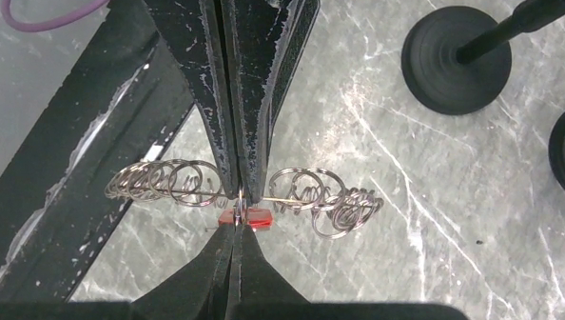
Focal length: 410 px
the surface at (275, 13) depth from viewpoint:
3.9 in
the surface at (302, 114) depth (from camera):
16.7 in
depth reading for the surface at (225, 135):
5.0 in
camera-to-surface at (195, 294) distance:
3.2 in
